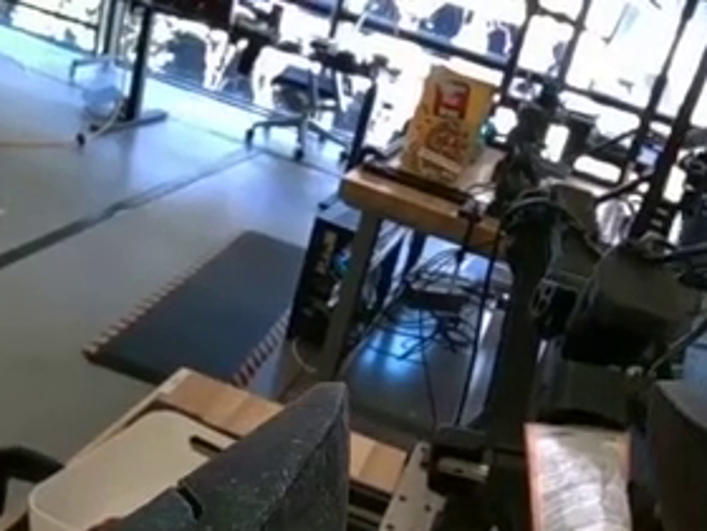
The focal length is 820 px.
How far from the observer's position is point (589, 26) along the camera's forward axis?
14.973 ft

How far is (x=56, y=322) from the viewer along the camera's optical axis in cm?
274.7

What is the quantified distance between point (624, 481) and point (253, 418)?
0.632 metres

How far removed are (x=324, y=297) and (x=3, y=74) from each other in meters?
3.171

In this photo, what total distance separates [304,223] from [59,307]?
159.4cm

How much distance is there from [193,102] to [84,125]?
757 mm

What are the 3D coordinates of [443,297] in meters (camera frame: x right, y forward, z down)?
(0.363, 3.245, 0.127)

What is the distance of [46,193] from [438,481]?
3163 millimetres

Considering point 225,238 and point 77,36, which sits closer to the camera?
point 225,238

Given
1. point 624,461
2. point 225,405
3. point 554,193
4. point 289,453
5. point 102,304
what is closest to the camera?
point 289,453

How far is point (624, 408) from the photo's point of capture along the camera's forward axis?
0.492 m

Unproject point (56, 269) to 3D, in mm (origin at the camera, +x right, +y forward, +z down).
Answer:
(-1071, 3081, 15)

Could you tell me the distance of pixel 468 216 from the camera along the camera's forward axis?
2096mm

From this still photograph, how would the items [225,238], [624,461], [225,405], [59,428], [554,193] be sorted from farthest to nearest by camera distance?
[225,238]
[59,428]
[225,405]
[554,193]
[624,461]

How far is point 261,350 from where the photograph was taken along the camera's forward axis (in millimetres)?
2905

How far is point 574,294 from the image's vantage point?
595 millimetres

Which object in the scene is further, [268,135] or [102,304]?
[268,135]

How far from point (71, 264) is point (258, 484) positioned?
322.3 cm

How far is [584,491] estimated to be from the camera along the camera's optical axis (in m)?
0.420

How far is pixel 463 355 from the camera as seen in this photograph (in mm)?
3153

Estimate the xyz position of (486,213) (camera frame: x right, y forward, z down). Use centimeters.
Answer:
(35.2, 213.7, -13.6)

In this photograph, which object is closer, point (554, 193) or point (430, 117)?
point (554, 193)

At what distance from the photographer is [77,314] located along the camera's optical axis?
281.3 cm
